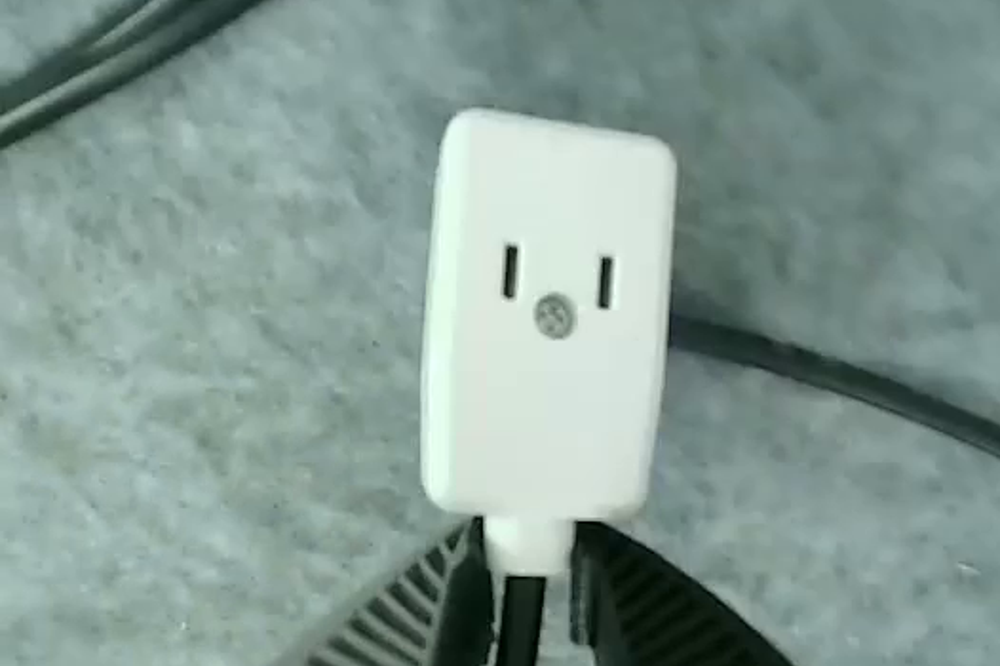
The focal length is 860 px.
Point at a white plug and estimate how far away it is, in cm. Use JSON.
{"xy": [552, 229], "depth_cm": 10.3}
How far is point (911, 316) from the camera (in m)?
0.146
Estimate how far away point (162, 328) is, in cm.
14.4
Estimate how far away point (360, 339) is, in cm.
14.5
